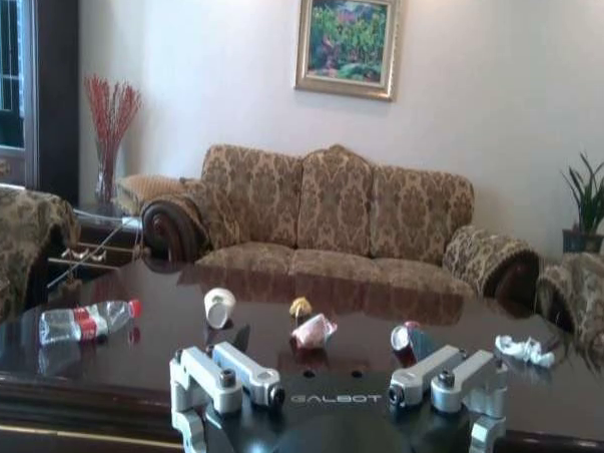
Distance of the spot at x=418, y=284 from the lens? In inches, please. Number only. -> 72.2
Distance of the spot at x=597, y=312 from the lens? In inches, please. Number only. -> 57.0
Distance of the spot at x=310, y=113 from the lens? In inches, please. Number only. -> 107.5
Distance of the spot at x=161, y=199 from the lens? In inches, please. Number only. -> 74.6
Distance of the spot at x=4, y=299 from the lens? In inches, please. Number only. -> 47.8
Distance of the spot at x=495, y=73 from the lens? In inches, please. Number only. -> 103.5
